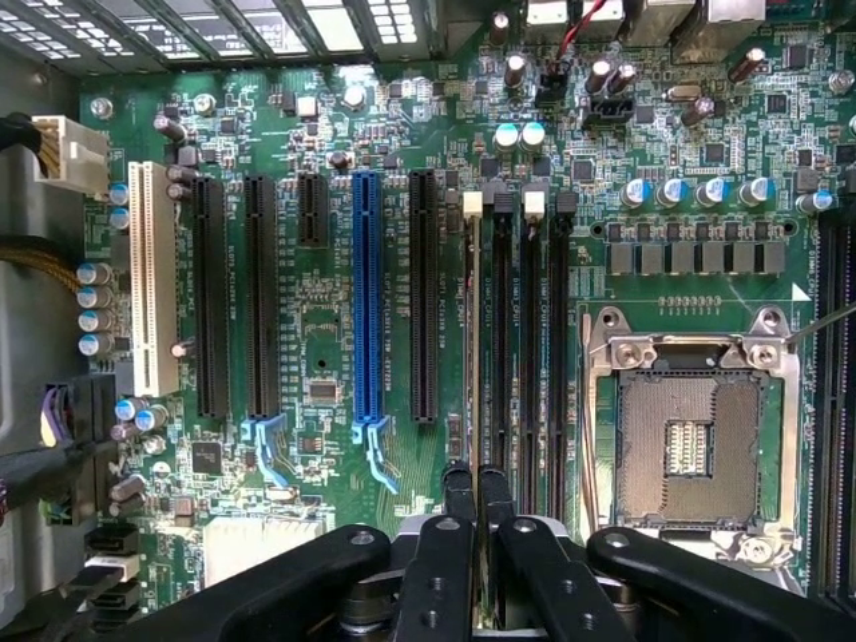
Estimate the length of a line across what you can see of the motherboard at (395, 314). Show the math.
Physical span: about 26.8 cm
Endpoints: (88, 324), (818, 302)
Span in the image = sqrt((818 - 88)^2 + (324 - 302)^2) = 730 px
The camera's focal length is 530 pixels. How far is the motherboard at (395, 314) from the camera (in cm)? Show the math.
Depth = focal length * physical span / span in the image = 530 * 26.8 / 730 = 19.5 cm
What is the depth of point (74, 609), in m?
0.190
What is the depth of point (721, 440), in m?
0.188
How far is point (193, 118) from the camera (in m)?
0.200
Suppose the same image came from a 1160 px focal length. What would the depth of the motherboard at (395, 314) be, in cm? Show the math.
Depth = focal length * physical span / span in the image = 1160 * 26.8 / 730 = 42.6 cm
